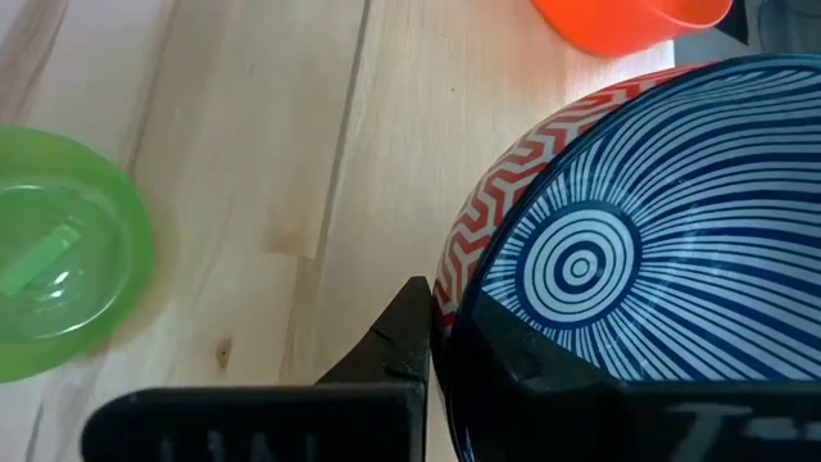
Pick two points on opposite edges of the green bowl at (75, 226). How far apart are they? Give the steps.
Physical span ~ 12.1 cm
Opposite edges: (76, 143), (76, 354)
Apparent span = 354 - 143 = 211 px
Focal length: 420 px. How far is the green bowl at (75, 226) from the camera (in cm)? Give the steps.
Distance = focal length * physical span / apparent span = 420 * 12.1 / 211 = 24.1 cm
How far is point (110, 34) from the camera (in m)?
0.26
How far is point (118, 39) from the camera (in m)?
0.26
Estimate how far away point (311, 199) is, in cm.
29.7
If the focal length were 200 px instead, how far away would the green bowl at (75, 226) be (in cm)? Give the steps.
Distance = focal length * physical span / apparent span = 200 * 12.1 / 211 = 11.5 cm
